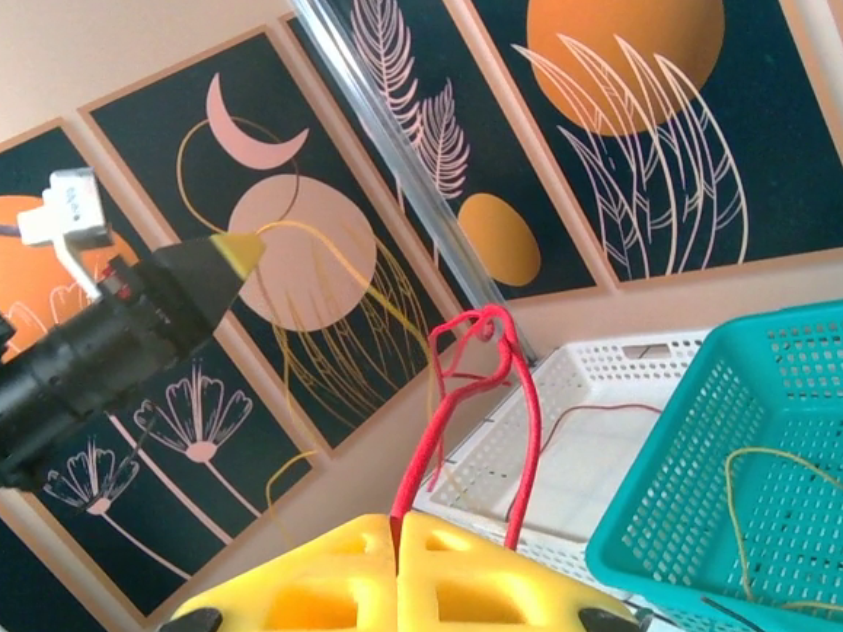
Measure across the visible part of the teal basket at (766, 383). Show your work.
True size ≈ 19.4 cm
Edge pixels: (619, 490), (839, 490)
Size in pixels = 839 − 619 = 220 px
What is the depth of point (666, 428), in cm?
52.8
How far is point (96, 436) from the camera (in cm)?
77.1
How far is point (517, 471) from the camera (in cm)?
77.0
